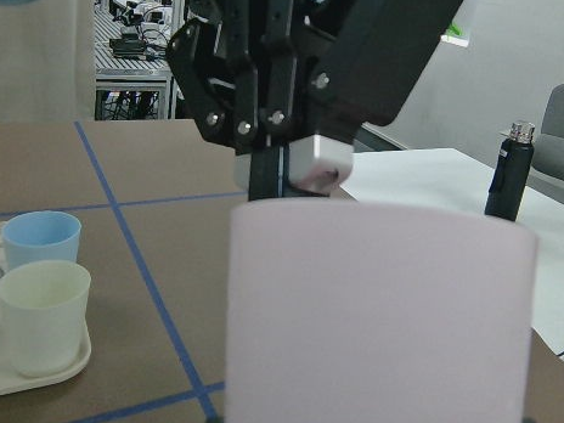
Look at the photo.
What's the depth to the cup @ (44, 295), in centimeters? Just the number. 53.2
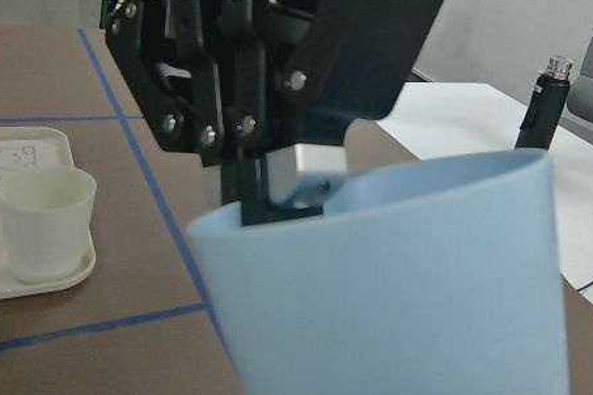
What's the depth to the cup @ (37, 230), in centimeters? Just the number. 49.5
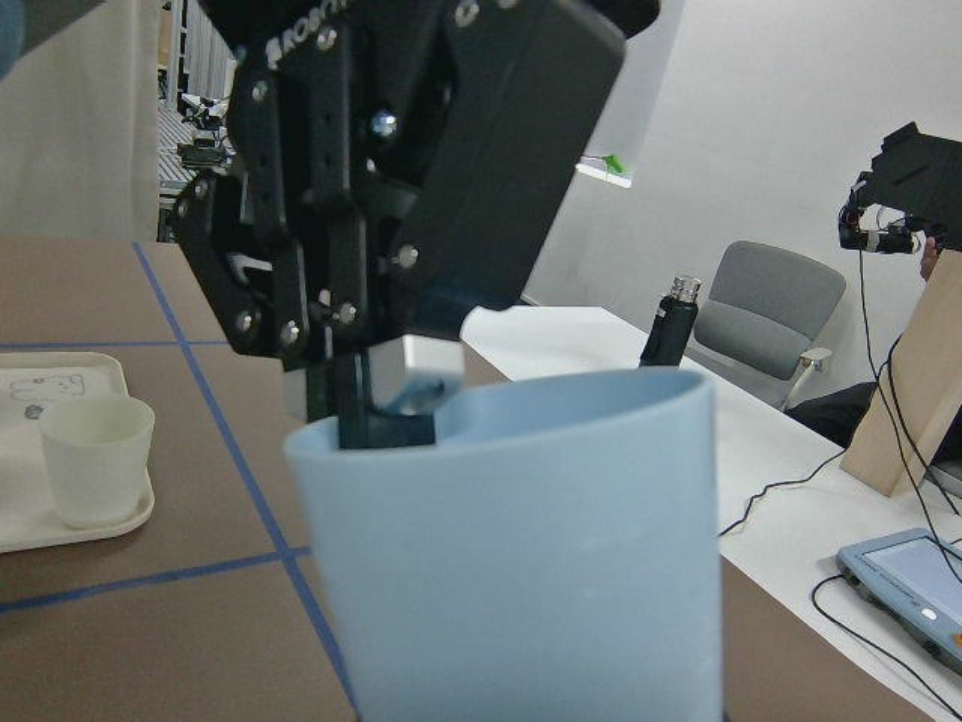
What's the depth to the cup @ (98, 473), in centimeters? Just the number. 50.1
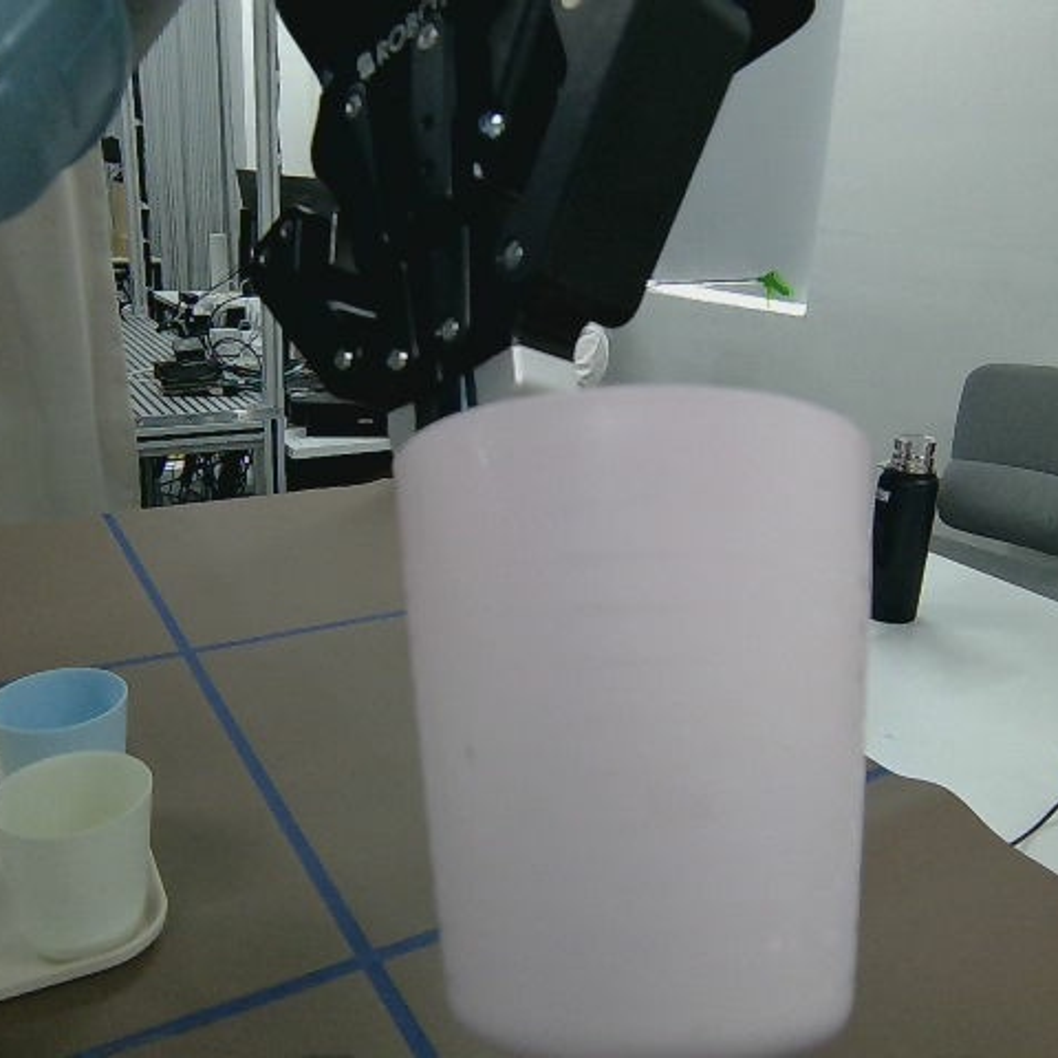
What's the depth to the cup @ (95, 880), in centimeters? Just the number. 50.1
